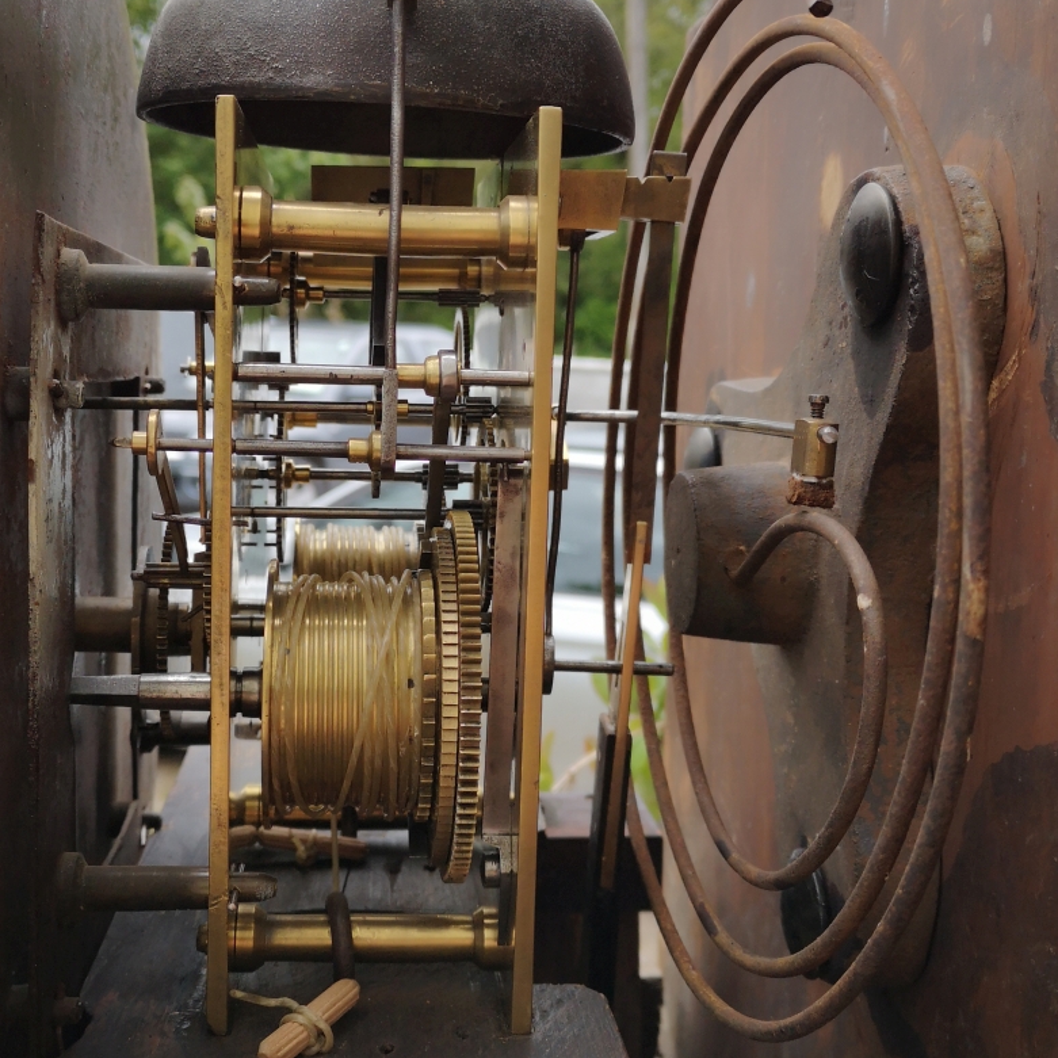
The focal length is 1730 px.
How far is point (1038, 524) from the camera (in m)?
0.33
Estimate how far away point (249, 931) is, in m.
0.39
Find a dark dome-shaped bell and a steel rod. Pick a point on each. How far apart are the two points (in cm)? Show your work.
Dark dome-shaped bell: at (344, 52), depth ≈ 38.3 cm
Steel rod: at (561, 432), depth ≈ 43.0 cm
Gap across the image ≈ 9.7 cm
Depth gap = 43.0 - 38.3 = 4.7 cm
Distance = sqrt(gap across the image^2 + depth gap^2) = sqrt(9.7^2 + 4.7^2) = 10.8 cm
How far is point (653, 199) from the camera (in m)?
0.41
